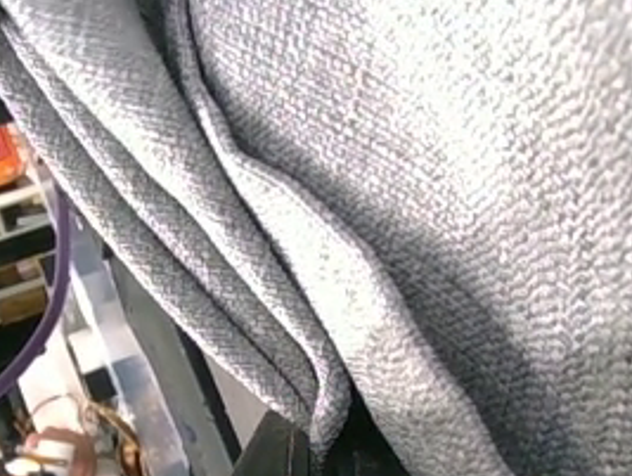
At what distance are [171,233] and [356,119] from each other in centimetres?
3.4

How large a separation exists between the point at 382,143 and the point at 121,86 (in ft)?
0.126

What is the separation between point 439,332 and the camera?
0.106m

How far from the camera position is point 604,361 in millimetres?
78

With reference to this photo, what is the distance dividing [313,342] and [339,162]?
2.4 centimetres

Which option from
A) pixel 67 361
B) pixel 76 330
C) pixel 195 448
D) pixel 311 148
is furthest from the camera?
pixel 67 361

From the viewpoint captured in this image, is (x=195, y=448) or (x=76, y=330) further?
(x=76, y=330)

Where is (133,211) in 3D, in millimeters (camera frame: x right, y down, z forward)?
(-26, -3, 134)

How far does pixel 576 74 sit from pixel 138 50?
0.074m

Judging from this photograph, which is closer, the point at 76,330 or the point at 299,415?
the point at 299,415

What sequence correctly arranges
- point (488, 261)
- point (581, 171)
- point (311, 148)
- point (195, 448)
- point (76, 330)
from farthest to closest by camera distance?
point (76, 330), point (195, 448), point (311, 148), point (488, 261), point (581, 171)

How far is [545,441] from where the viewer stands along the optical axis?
0.094 m

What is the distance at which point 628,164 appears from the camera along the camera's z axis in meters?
0.065

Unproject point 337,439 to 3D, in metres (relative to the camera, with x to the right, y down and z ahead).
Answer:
(0.003, 0.026, 0.120)

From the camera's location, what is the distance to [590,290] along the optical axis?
77 mm

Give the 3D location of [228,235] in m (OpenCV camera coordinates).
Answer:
(-0.012, 0.000, 0.124)

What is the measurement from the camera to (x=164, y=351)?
402mm

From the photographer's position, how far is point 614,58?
0.061 metres

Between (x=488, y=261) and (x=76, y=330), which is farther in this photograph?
(x=76, y=330)

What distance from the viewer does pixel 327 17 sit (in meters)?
0.109

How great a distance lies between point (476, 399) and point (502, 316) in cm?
1.3

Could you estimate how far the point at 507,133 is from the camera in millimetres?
83
